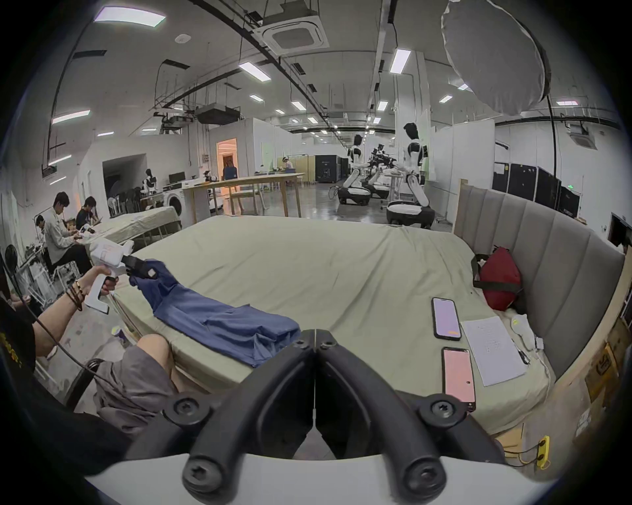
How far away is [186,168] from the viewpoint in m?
6.088

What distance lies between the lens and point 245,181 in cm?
206.8

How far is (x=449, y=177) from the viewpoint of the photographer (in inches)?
100.38

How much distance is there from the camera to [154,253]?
2.764ft

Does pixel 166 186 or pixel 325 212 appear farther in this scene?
pixel 325 212

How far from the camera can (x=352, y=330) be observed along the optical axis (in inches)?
16.62

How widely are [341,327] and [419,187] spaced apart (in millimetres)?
2547

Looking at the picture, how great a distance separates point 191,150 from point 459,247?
8.987m

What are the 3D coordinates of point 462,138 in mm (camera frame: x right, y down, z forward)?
(2296, -1800, 1962)

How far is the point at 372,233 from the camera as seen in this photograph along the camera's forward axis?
103.6 centimetres

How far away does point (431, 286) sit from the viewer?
1.826 ft

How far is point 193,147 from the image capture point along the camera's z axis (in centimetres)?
589.4

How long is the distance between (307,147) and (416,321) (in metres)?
8.836

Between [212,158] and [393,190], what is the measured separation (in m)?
7.344

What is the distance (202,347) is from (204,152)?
865.3cm

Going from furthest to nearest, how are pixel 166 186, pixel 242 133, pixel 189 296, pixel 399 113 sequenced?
pixel 242 133
pixel 399 113
pixel 166 186
pixel 189 296

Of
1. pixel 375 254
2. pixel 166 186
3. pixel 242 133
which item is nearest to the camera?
pixel 375 254

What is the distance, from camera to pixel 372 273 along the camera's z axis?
65.3cm

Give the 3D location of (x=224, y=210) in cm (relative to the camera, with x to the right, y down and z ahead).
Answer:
(-211.2, -97.3, 394.6)

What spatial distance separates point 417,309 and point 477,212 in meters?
0.723

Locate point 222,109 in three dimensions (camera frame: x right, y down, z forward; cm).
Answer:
(-333.4, -511.5, 480.8)

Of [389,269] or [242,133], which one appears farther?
[242,133]

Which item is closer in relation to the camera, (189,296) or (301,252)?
(189,296)
